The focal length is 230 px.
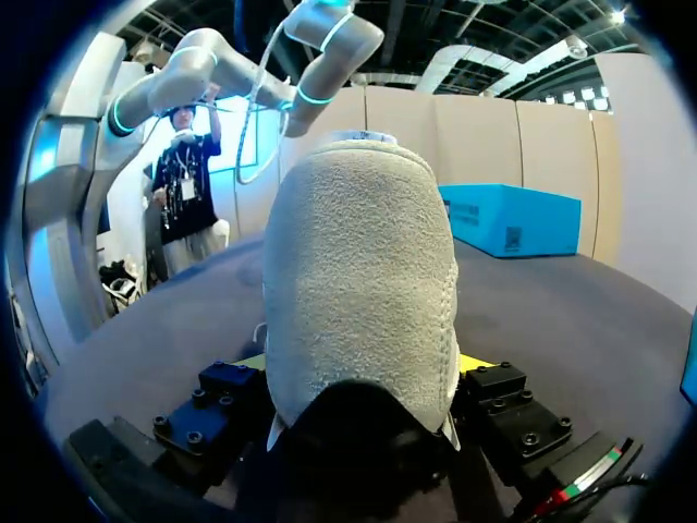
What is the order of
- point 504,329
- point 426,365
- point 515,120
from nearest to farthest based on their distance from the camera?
1. point 426,365
2. point 504,329
3. point 515,120

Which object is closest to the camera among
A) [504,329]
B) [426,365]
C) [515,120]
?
[426,365]

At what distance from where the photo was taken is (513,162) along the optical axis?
1590mm

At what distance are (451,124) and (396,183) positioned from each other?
6.991 feet

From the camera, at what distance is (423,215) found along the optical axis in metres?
0.077

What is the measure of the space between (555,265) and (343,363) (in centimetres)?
46.8

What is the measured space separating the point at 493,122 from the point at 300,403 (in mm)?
2317

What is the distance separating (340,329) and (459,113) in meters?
2.229

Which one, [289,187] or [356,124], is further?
[356,124]

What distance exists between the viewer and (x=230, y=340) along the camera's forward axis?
0.573ft

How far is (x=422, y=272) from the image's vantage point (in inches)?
2.92

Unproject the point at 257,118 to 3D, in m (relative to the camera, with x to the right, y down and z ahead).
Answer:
(-0.873, -1.232, 1.441)

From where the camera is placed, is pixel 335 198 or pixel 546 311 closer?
pixel 335 198

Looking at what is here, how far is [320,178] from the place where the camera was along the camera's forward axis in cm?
7.5

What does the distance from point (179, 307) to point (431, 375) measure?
1.017ft

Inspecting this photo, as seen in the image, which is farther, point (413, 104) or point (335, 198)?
point (413, 104)

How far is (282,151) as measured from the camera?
1736 millimetres

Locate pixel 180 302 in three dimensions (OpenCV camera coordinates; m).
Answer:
(-0.256, 0.048, 0.242)

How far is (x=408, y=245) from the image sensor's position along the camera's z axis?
74mm

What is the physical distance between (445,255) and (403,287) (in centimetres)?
2.2

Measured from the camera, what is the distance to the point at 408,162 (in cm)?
8.0

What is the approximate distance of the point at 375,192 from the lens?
7.4 centimetres

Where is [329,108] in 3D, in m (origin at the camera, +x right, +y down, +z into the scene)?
(-0.294, -1.364, 1.601)
